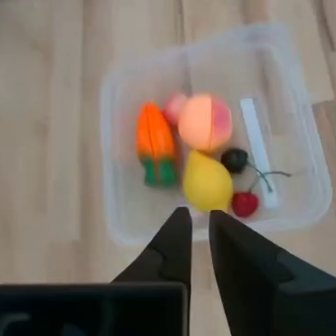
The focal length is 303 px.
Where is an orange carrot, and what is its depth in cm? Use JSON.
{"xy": [155, 140], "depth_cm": 28.8}
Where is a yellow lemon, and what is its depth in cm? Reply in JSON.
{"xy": [206, 182], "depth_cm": 25.5}
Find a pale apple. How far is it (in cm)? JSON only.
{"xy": [204, 122], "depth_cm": 26.6}
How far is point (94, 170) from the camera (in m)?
0.341
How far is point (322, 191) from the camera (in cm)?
26.7
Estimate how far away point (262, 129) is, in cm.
29.7
